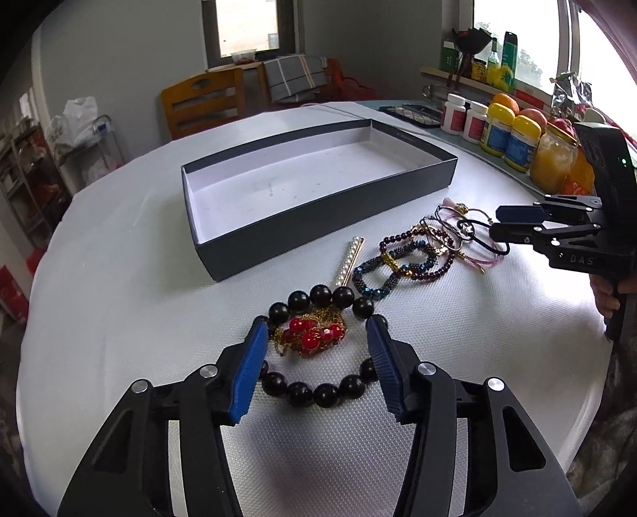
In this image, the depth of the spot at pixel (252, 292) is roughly 17.5 cm.
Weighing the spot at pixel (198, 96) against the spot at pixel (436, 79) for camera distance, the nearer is the spot at pixel (436, 79).
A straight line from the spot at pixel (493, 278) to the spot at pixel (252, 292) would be 20.1 cm long.
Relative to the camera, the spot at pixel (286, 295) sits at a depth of 17.2 cm.
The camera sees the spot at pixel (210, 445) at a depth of 4.4 cm.
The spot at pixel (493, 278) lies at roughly 17.4 cm from the camera.
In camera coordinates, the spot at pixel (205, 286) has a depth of 17.9 cm.
